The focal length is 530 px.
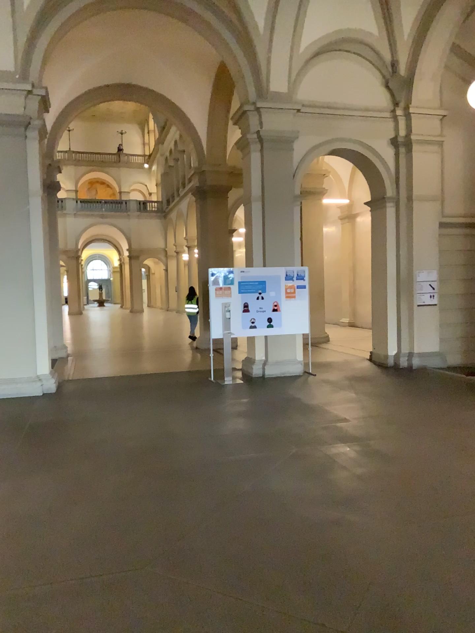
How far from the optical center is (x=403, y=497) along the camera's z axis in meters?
3.82

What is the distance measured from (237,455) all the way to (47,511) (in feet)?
5.85

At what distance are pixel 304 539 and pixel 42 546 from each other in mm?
1609

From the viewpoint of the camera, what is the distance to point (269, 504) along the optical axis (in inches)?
149

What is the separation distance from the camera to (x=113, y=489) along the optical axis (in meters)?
4.10

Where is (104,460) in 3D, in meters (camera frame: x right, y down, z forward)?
(-1.21, 1.37, 4.80)

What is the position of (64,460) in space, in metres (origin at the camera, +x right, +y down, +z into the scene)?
(-1.57, 1.37, 4.80)

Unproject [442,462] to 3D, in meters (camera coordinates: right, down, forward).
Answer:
(1.77, 1.31, 4.50)

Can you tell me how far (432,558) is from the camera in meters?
2.97

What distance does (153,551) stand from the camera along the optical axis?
312 centimetres

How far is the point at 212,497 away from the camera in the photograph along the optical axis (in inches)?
155

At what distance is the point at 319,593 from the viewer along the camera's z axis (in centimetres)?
266

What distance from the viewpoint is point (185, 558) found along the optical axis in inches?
119

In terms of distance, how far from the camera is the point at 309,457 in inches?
187
